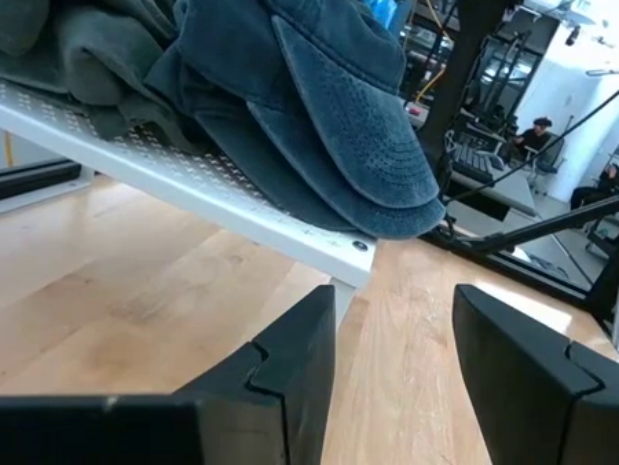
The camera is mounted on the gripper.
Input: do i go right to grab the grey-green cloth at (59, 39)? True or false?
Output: False.
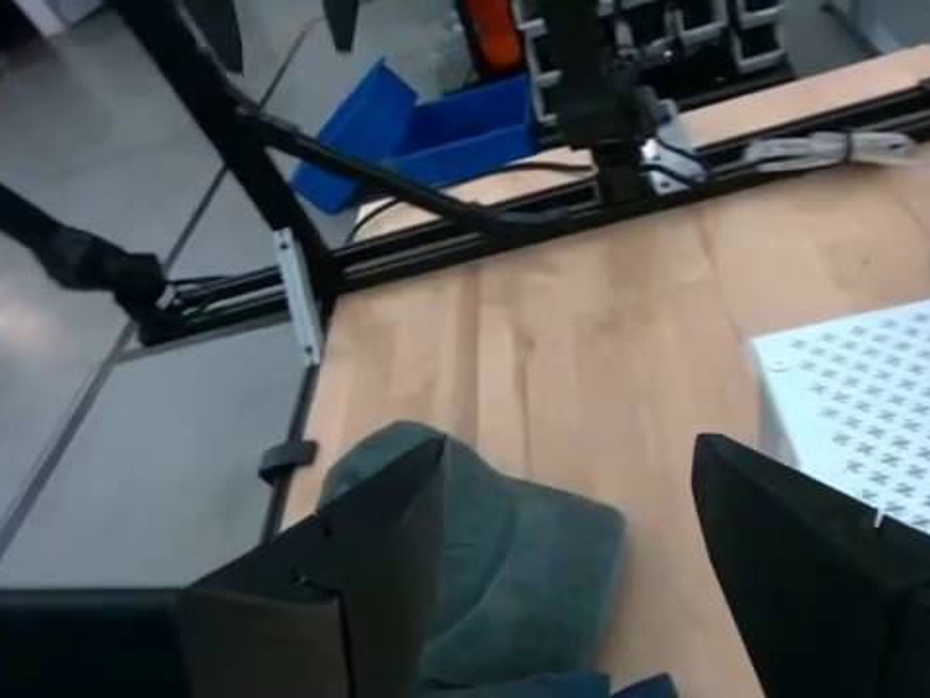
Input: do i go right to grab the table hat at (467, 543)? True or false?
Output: False.
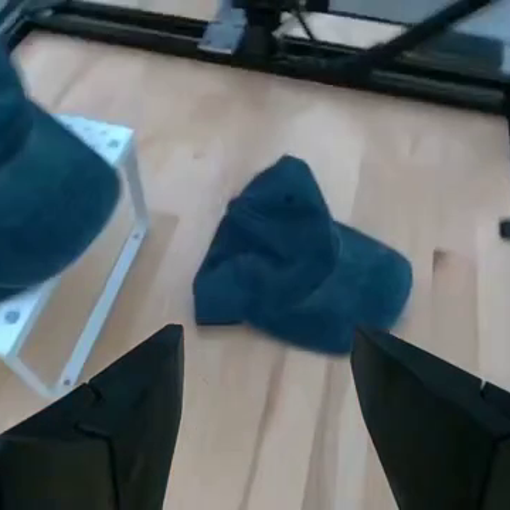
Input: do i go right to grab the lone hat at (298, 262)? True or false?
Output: True.
